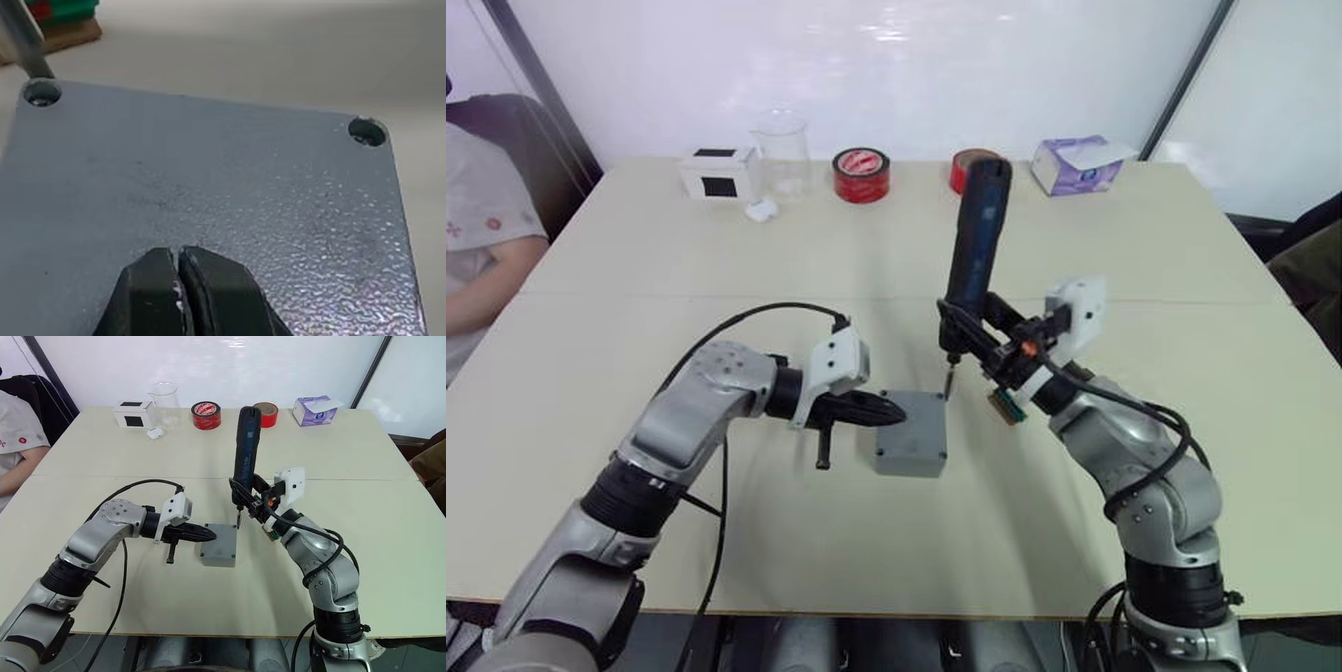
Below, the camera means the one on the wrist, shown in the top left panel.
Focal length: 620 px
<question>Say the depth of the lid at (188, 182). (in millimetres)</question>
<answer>Roughly 117 mm.</answer>
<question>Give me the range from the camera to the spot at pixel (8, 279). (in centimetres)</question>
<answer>Roughly 9.6 cm.</answer>
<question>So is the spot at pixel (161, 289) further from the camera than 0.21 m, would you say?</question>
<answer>Nope.</answer>
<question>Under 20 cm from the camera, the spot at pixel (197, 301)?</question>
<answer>Yep.</answer>
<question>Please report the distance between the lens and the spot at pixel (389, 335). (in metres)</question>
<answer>Roughly 0.102 m.</answer>
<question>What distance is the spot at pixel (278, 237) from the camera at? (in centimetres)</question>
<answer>Roughly 11.1 cm.</answer>
